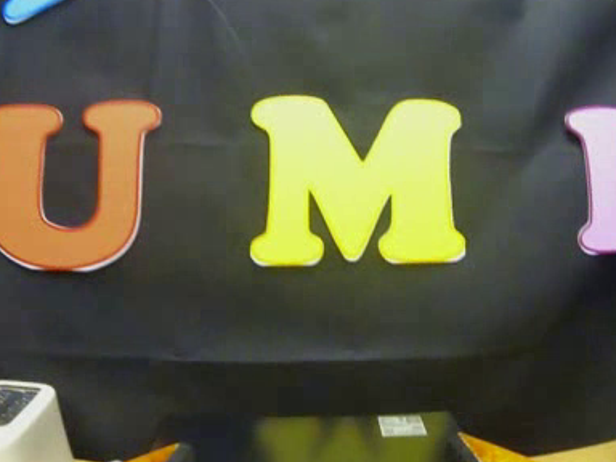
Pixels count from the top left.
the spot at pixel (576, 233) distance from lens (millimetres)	757
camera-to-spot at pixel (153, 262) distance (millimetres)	705
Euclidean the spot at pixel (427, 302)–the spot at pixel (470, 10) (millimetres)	571
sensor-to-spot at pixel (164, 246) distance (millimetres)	709
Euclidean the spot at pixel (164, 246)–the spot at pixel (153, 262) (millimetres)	31
